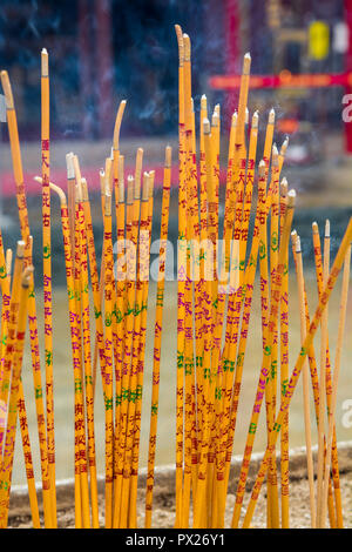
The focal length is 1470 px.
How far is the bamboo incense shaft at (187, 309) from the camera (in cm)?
102.4
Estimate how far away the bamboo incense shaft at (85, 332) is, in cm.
103.2
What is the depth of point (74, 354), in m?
1.022
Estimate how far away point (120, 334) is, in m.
1.030
